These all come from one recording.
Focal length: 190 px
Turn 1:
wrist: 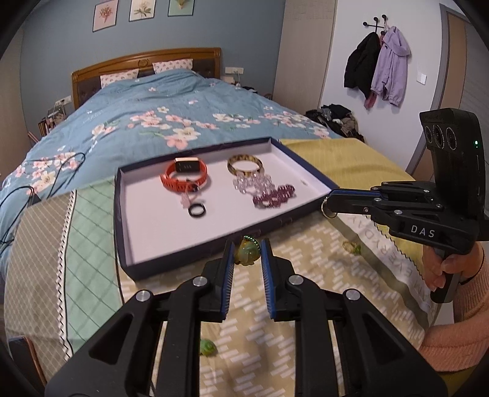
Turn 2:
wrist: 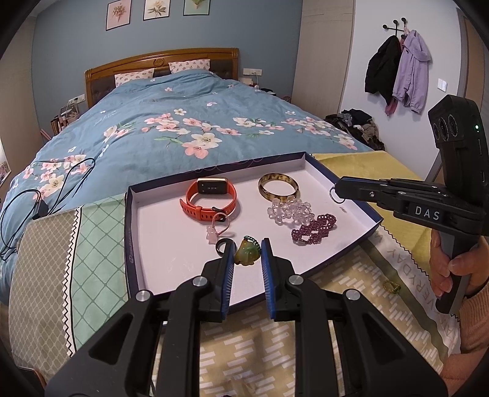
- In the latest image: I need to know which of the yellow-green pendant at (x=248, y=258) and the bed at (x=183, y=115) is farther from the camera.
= bed
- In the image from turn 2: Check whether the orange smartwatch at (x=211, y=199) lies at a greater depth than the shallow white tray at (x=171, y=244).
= Yes.
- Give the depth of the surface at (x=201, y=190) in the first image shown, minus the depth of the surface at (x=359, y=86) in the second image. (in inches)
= -43.5
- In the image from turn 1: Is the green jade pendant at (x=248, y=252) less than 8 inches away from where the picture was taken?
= Yes.
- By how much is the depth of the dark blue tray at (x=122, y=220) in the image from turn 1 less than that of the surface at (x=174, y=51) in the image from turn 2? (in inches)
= 50.0
